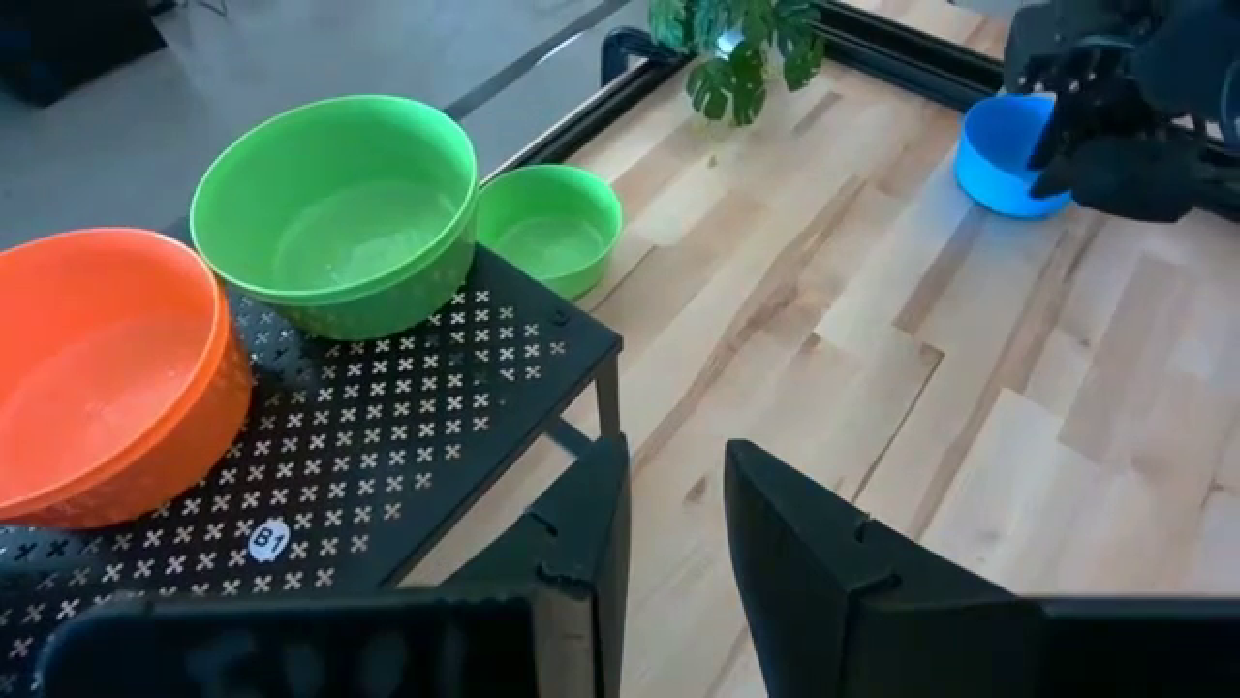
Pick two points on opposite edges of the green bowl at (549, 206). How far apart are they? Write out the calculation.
True span ≈ 10.8 cm
Opposite edges: (493, 180), (609, 255)
Apparent span = √((609 − 493)² + (255 − 180)²) = 138 px
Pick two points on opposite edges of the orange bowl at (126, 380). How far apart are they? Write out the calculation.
True span ≈ 11.4 cm
Opposite edges: (125, 229), (125, 518)
Apparent span = 518 − 229 = 289 px
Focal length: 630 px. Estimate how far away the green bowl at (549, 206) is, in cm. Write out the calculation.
Distance from the camera = focal length × true span / apparent span = 630 × 10.8 / 138 = 49.3 cm
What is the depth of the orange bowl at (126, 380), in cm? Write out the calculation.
Distance from the camera = focal length × true span / apparent span = 630 × 11.4 / 289 = 24.9 cm
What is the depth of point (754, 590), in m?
0.088
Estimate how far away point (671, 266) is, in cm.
50.8
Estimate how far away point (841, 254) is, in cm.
51.3
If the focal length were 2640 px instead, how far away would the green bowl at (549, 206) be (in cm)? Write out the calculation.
Distance from the camera = focal length × true span / apparent span = 2640 × 10.8 / 138 = 206.6 cm
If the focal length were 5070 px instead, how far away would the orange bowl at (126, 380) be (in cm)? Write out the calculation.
Distance from the camera = focal length × true span / apparent span = 5070 × 11.4 / 289 = 200.0 cm
